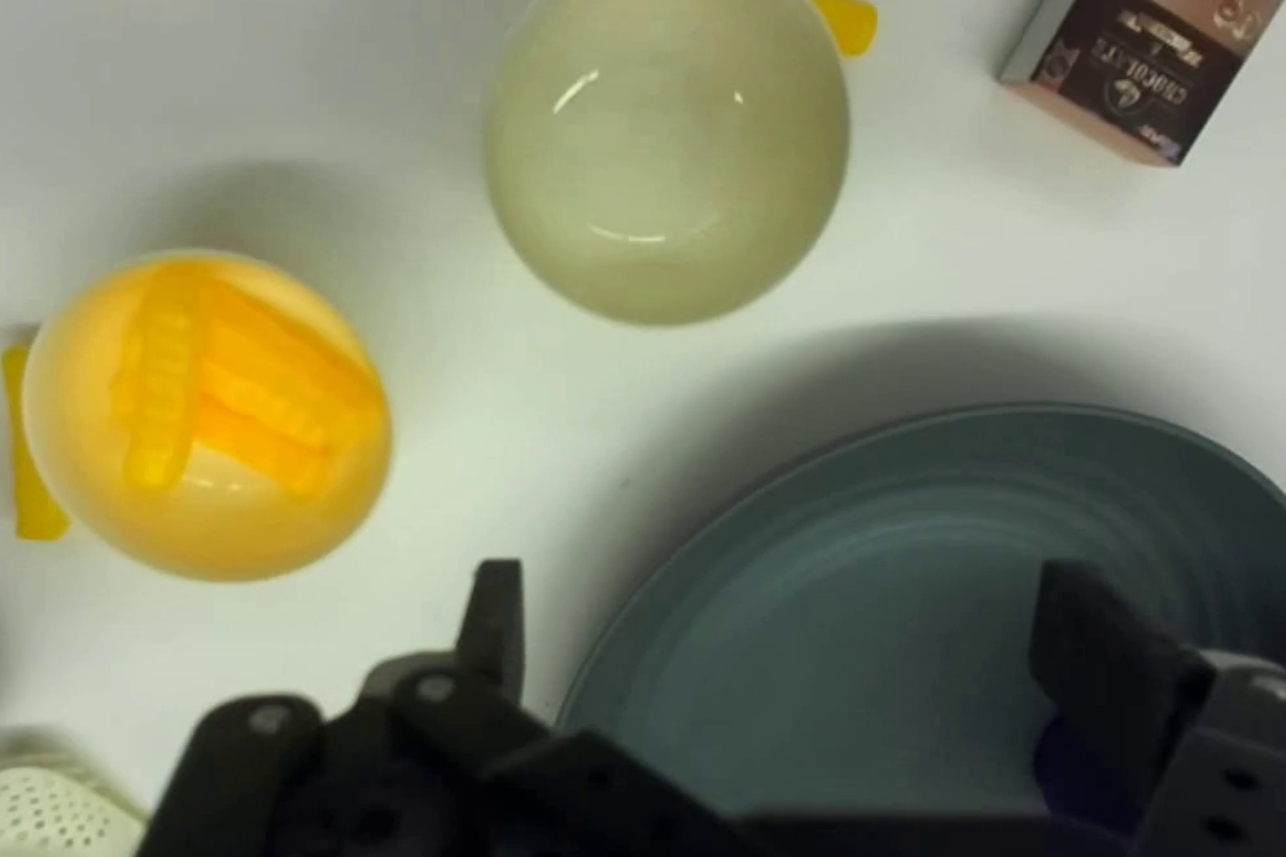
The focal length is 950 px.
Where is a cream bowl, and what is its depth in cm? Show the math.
Pixel: (664, 167)
Endpoints: (484, 163), (847, 163)
Size in the image = 847 - 484 = 363 px
Real size: about 8.8 cm
Depth = focal length * real size / size in the image = 950 * 8.8 / 363 = 23.0 cm
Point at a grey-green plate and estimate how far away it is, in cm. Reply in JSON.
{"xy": [861, 571], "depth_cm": 29.1}
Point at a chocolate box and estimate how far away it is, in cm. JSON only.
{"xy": [1144, 73], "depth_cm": 22.9}
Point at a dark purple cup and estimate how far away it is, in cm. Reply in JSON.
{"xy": [1072, 779], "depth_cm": 29.8}
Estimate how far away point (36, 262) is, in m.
0.23
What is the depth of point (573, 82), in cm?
23.4
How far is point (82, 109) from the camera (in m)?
0.22
